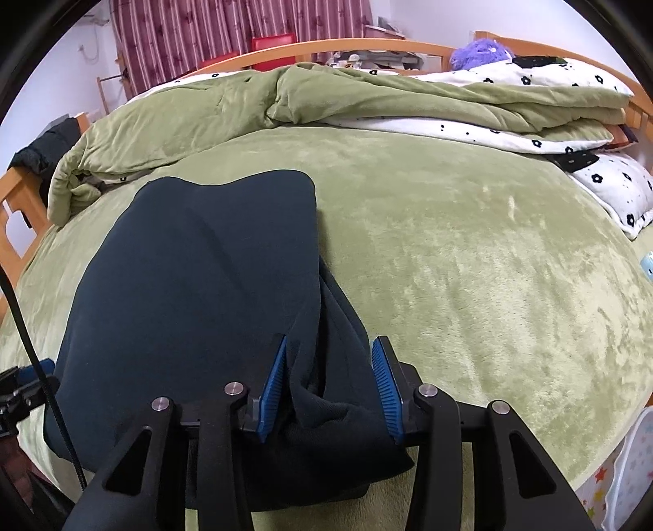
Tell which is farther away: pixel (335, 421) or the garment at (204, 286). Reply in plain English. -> The more distant is the garment at (204, 286).
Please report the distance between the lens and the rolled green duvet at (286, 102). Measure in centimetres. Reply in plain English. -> Roughly 48.7 centimeters.
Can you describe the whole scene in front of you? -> I'm looking at a bed with a wooden frame and a pale green plush cover, with a folded green layer and black-and-white patterned bedding toward the far side. A dark piece of cloth lies at the near edge, by my two black grippers with blue pads. Behind the bed are a purplish patterned curtain, some red furniture and white walls.
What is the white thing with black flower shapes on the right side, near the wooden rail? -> It looks like a pillow with a floral print.
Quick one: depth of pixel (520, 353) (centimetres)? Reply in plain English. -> 13.8 centimeters.
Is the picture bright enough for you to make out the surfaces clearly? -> Yes, the scene is brightly and evenly lit, and most surfaces are clear.
